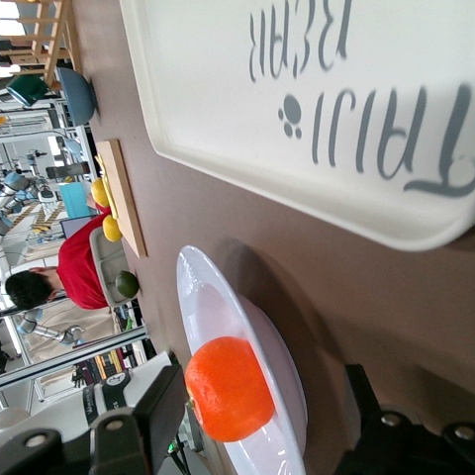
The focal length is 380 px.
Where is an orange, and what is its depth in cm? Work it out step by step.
Pixel: (225, 381)
Opposite edges: (208, 343), (246, 436)
Span in the image = √((246 − 208)² + (436 − 343)²) = 100 px
True span ≈ 6.8 cm
Distance from the camera = focal length × true span / span in the image = 380 × 6.8 / 100 = 25.8 cm
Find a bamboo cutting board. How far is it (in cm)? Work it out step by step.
Pixel: (109, 148)
Opposite edges: (106, 141), (139, 256)
Span in the image = √((139 − 106)² + (256 − 141)²) = 120 px
True span ≈ 24.2 cm
Distance from the camera = focal length × true span / span in the image = 380 × 24.2 / 120 = 76.6 cm
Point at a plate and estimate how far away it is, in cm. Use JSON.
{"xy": [214, 311], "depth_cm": 32.6}
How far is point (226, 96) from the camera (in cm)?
23.0
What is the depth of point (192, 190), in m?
0.363
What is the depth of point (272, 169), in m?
0.202
